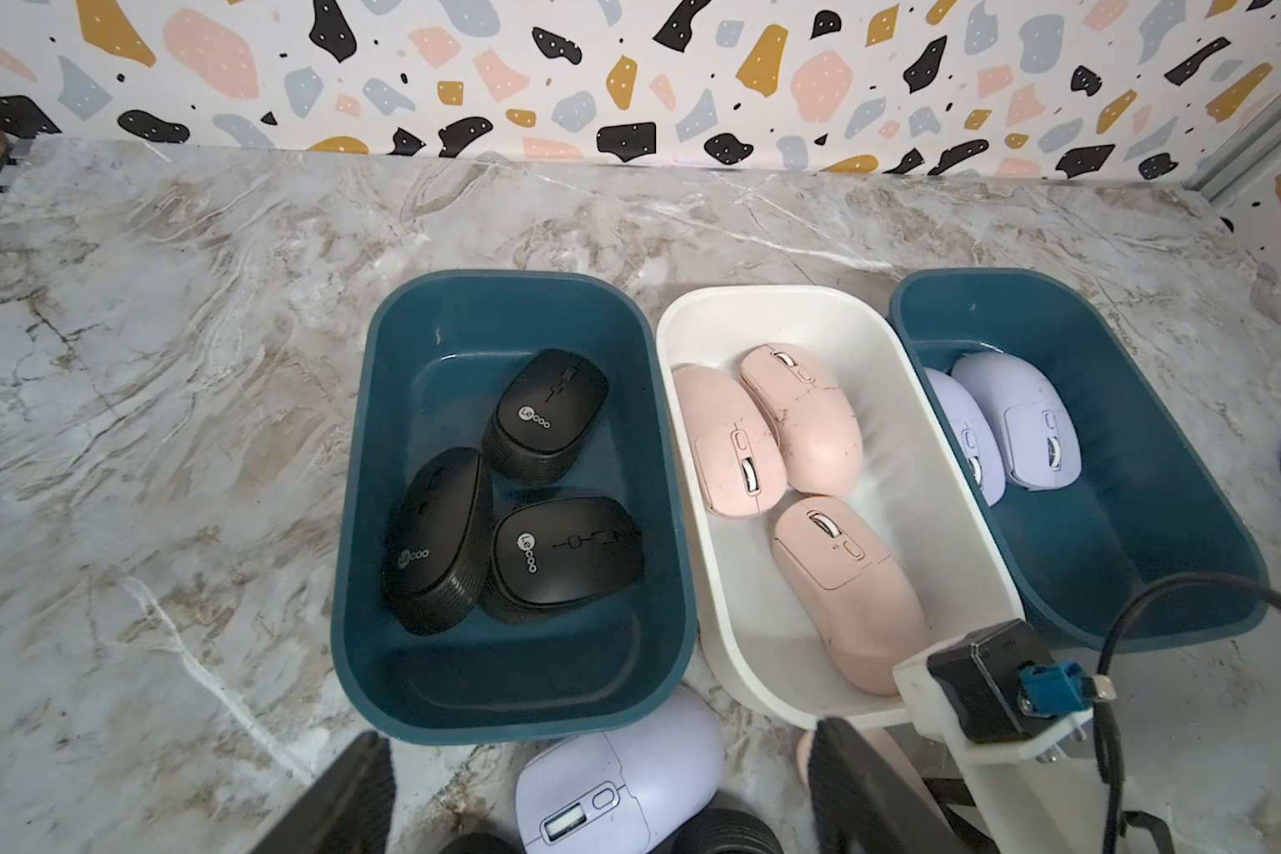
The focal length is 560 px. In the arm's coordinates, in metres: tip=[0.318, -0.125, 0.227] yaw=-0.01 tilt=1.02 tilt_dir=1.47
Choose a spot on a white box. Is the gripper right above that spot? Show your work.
White box: at (952, 560)
Going straight down, the gripper lands at: (535, 784)
Error right in the picture ~ 0.230 m
Error up in the picture ~ 0.102 m
Picture right, in the arm's axes = (cos(yaw), sin(yaw)) = (cos(-0.01), sin(-0.01)) = (1.000, -0.010)
Picture up, in the arm's axes = (-sin(yaw), cos(yaw)) = (0.010, 1.000)
Move = error right * picture right + error up * picture up = 0.230 * (1.000, -0.010) + 0.102 * (0.010, 1.000) = (0.231, 0.100) m
Goal = tip + move = (0.318, -0.125) + (0.231, 0.100) = (0.549, -0.025) m
Distance to move = sqrt(0.231**2 + 0.100**2) = 0.252 m
Lined up (within 0.02 m)? 0.252 >= 0.02, so no
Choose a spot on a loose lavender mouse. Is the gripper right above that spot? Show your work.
Loose lavender mouse: at (615, 790)
Going straight down, the gripper lands at: (535, 784)
Error right in the picture ~ 0.036 m
Error up in the picture ~ -0.003 m
Picture right, in the arm's axes = (cos(yaw), sin(yaw)) = (cos(-0.01), sin(-0.01)) = (1.000, -0.010)
Picture up, in the arm's axes = (-sin(yaw), cos(yaw)) = (0.010, 1.000)
Move = error right * picture right + error up * picture up = 0.036 * (1.000, -0.010) + (-0.003) * (0.010, 1.000) = (0.036, -0.003) m
Goal = tip + move = (0.318, -0.125) + (0.036, -0.003) = (0.354, -0.128) m
Distance to move = sqrt(0.036**2 + (-0.003)**2) = 0.036 m
Lined up (within 0.02 m)? 0.036 >= 0.02, so no
